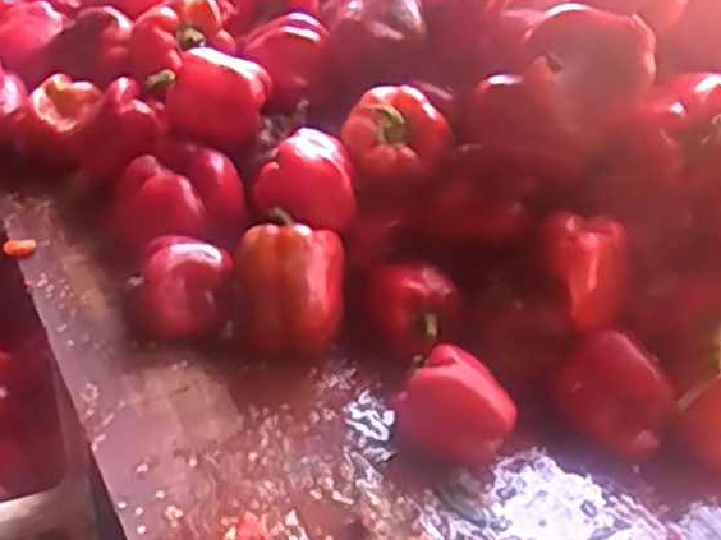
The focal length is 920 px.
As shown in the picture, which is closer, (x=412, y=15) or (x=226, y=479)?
(x=226, y=479)

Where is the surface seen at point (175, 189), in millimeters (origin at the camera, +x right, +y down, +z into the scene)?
(-144, -63, 710)

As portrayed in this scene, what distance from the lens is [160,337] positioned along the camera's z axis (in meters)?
0.671

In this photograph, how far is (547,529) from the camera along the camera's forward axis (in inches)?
23.81

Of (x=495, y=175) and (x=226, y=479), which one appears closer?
(x=226, y=479)

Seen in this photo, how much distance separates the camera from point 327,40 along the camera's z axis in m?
0.776

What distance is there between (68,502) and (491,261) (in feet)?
1.170

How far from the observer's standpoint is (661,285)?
2.257 feet

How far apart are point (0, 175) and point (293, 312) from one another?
373 mm

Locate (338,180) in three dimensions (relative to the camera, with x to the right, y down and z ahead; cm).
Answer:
(-1.6, -6.5, 66.6)

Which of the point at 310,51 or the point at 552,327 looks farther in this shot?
the point at 310,51

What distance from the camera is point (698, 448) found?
63.4cm

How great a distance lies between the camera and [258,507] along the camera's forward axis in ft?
1.961

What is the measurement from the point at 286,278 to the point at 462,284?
0.434ft

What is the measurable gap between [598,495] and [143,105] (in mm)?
477

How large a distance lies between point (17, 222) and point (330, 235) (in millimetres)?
293

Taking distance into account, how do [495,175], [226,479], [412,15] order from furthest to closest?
[412,15]
[495,175]
[226,479]

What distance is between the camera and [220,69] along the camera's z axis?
70.3 centimetres

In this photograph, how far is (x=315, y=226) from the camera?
2.237 feet

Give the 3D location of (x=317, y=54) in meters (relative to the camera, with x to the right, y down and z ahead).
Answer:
(-0.037, -0.183, 0.781)

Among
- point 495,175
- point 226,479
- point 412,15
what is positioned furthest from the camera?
point 412,15

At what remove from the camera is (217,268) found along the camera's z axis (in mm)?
679

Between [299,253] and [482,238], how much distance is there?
137 millimetres
